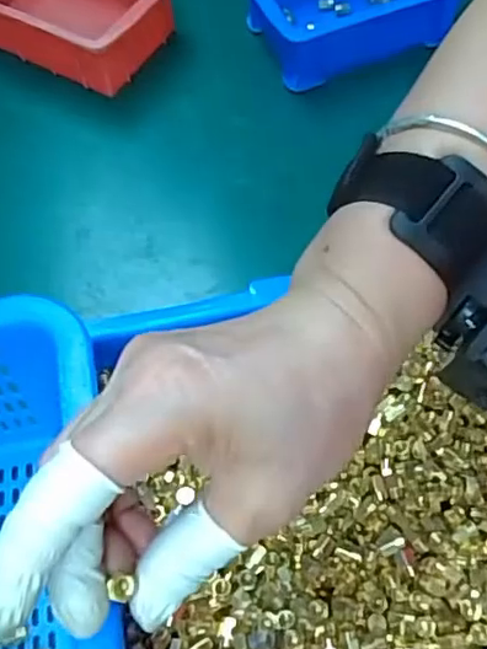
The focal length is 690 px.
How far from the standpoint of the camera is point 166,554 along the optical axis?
0.211 m

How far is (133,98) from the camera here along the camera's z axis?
49.8cm

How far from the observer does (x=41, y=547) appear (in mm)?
179

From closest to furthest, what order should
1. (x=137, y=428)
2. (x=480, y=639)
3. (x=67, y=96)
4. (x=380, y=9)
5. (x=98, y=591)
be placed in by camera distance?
(x=137, y=428)
(x=98, y=591)
(x=480, y=639)
(x=380, y=9)
(x=67, y=96)

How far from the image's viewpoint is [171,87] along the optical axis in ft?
1.651

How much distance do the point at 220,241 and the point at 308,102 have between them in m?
0.131

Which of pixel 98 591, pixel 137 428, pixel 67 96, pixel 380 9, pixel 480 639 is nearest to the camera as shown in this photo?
pixel 137 428

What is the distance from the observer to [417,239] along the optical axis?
21.7cm

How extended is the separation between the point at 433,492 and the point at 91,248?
10.07 inches

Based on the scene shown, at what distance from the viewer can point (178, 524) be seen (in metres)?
0.211

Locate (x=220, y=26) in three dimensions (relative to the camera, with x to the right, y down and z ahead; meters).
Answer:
(-0.018, -0.233, 0.526)

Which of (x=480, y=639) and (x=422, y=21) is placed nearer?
(x=480, y=639)

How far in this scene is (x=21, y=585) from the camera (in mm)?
178

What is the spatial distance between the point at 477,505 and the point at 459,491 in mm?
12

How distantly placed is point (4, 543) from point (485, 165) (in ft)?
0.591

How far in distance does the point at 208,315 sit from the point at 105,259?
107 mm

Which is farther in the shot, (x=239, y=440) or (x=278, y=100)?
(x=278, y=100)

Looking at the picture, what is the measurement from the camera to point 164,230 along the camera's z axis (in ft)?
1.465

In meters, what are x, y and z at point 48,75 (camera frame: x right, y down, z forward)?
(-0.146, -0.187, 0.512)

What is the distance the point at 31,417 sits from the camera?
14.43 inches

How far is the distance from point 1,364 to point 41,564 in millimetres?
171

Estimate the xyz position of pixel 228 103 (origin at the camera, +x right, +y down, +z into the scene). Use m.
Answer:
(-0.011, -0.161, 0.496)
